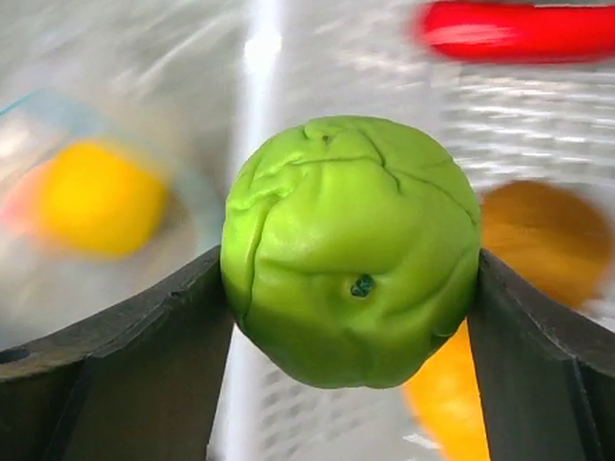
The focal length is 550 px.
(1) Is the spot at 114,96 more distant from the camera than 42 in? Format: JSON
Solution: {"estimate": false}
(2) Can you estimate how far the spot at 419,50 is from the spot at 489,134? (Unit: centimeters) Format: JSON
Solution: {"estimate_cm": 5.5}
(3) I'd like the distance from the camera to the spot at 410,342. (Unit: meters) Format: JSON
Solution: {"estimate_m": 0.117}
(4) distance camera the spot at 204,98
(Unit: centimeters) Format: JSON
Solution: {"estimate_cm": 38.6}
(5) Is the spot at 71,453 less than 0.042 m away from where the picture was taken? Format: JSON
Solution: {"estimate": false}
